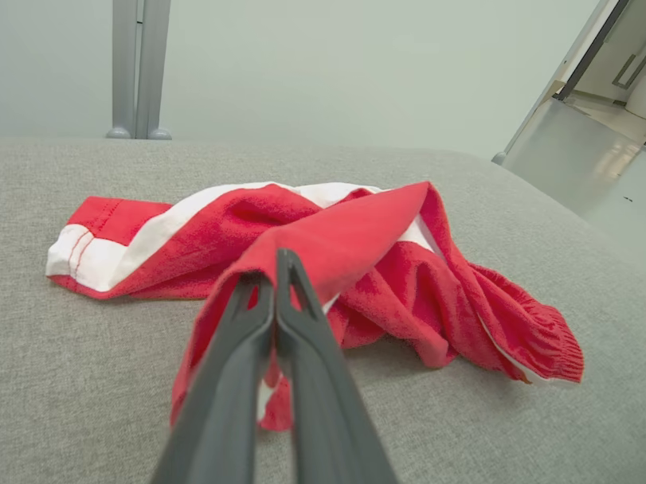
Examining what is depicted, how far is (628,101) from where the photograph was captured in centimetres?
424.2

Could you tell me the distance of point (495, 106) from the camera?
1.024 meters

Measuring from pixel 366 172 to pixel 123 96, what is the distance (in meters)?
0.412

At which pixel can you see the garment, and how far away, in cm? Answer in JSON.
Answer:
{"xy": [389, 285], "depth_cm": 20.5}

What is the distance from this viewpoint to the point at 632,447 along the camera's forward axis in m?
0.265

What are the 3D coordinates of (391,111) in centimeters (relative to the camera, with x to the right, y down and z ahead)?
(14.6, -28.4, 86.8)

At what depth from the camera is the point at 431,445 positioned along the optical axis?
20.3 cm

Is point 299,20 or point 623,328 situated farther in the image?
point 299,20

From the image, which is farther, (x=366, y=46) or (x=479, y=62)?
(x=479, y=62)

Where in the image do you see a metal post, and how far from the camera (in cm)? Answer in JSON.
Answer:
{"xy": [152, 56], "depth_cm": 55.1}

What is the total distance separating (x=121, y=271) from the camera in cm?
18.7

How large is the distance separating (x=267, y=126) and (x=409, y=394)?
0.619m

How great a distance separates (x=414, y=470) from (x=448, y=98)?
88.8 centimetres

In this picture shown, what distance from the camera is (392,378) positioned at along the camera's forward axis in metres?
0.223

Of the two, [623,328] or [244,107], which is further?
[244,107]

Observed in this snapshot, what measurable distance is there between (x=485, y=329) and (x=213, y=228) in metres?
0.159

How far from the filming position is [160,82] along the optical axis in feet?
1.913

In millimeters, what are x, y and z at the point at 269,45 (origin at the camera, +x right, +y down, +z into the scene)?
(-88, -328, 636)

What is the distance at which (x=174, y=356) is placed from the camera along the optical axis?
0.181 m
